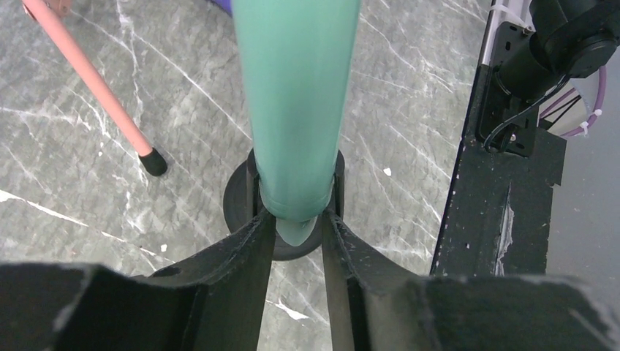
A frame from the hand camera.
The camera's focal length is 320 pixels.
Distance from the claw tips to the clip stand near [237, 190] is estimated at 7.1 inches.
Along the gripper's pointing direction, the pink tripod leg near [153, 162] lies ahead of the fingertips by 4.8 inches.
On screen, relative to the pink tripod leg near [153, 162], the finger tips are lower.
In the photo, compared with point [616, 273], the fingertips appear higher.
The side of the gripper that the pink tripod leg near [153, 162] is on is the left.
